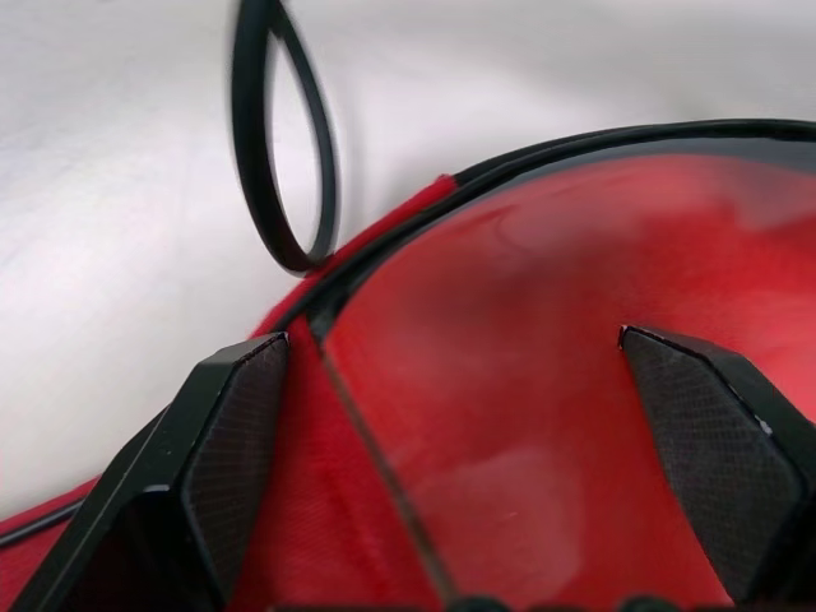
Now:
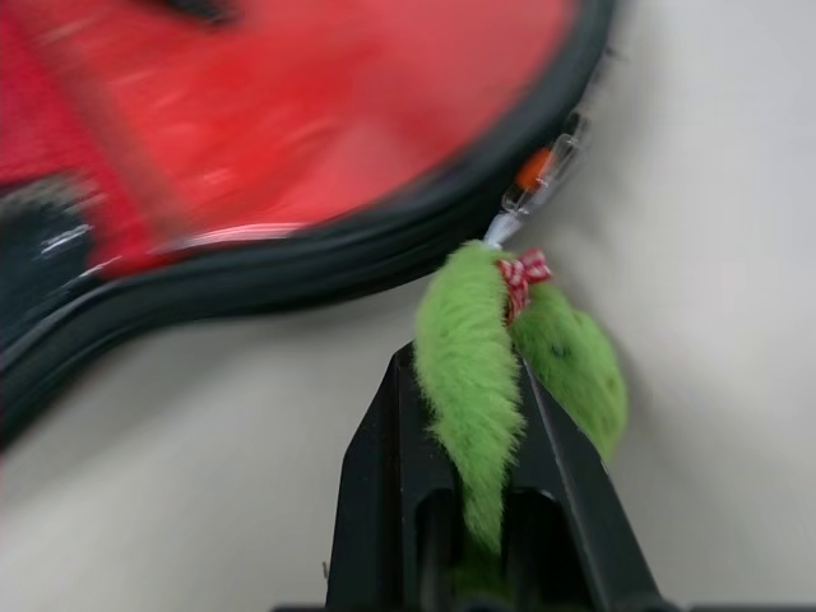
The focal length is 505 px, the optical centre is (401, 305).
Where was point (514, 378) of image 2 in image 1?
moved
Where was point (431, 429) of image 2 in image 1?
moved
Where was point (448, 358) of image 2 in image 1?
moved
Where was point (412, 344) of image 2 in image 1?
on the gripper
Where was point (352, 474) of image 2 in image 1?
on the gripper
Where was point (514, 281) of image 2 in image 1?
out of view
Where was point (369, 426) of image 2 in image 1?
on the gripper
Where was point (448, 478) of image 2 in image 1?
on the gripper
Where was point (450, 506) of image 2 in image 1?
on the gripper
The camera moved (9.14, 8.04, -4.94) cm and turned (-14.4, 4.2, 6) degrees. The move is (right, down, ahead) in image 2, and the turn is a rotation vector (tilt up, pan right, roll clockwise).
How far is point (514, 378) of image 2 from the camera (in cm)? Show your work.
Same point in image 1: it moved, so can't triangulate
Estimated depth ~ 6.9 cm
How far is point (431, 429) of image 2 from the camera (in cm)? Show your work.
Same point in image 1: it moved, so can't triangulate
Estimated depth ~ 6.6 cm
